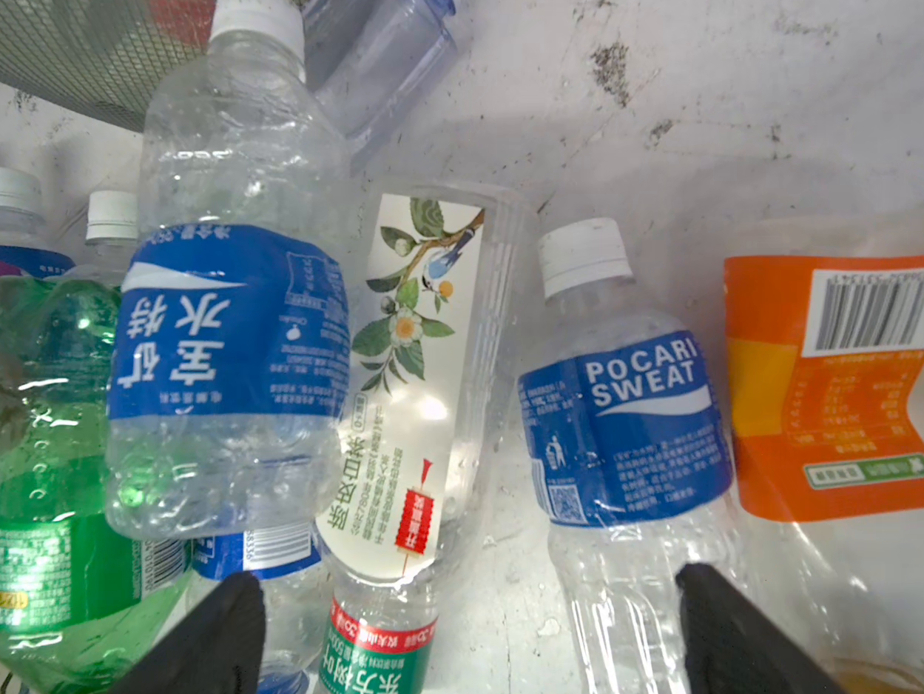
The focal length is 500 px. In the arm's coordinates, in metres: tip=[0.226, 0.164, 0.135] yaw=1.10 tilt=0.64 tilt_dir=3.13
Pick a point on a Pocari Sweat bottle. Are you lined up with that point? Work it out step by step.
Pocari Sweat bottle: pixel (624, 400)
Going straight down, the gripper lands at: (531, 491)
Offset right in the image ≈ 0.031 m
Offset up in the image ≈ 0.030 m
Image right, in the arm's axes = (cos(yaw), sin(yaw)) = (cos(1.10), sin(1.10)) = (0.454, 0.891)
Image up, in the arm's axes = (-sin(yaw), cos(yaw)) = (-0.891, 0.454)
Move = offset right · image right + offset up · image up = 0.031 · (0.454, 0.891) + 0.030 · (-0.891, 0.454) = (-0.013, 0.041) m
Target = tip + move = (0.226, 0.164) + (-0.013, 0.041) = (0.213, 0.205) m
Distance to move = √((-0.013)² + 0.041²) = 0.043 m
Lined up (within 0.02 m)? 0.043 ≥ 0.02, so no
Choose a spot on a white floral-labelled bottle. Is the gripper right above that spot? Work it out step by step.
White floral-labelled bottle: pixel (416, 378)
Going straight down, the gripper lands at: (531, 491)
Offset right in the image ≈ -0.034 m
Offset up in the image ≈ 0.036 m
Image right, in the arm's axes = (cos(yaw), sin(yaw)) = (cos(1.10), sin(1.10)) = (0.454, 0.891)
Image up, in the arm's axes = (-sin(yaw), cos(yaw)) = (-0.891, 0.454)
Move = offset right · image right + offset up · image up = -0.034 · (0.454, 0.891) + 0.036 · (-0.891, 0.454) = (-0.048, -0.014) m
Target = tip + move = (0.226, 0.164) + (-0.048, -0.014) = (0.178, 0.150) m
Distance to move = √((-0.048)² + (-0.014)²) = 0.050 m
Lined up (within 0.02 m)? 0.050 ≥ 0.02, so no
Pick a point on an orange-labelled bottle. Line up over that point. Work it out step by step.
Orange-labelled bottle: pixel (840, 385)
Going straight down, the gripper lands at: (531, 491)
Offset right in the image ≈ 0.091 m
Offset up in the image ≈ 0.034 m
Image right, in the arm's axes = (cos(yaw), sin(yaw)) = (cos(1.10), sin(1.10)) = (0.454, 0.891)
Image up, in the arm's axes = (-sin(yaw), cos(yaw)) = (-0.891, 0.454)
Move = offset right · image right + offset up · image up = 0.091 · (0.454, 0.891) + 0.034 · (-0.891, 0.454) = (0.011, 0.097) m
Target = tip + move = (0.226, 0.164) + (0.011, 0.097) = (0.237, 0.261) m
Distance to move = √(0.011² + 0.097²) = 0.098 m
Lined up already (within 0.02 m)? 0.098 ≥ 0.02, so no
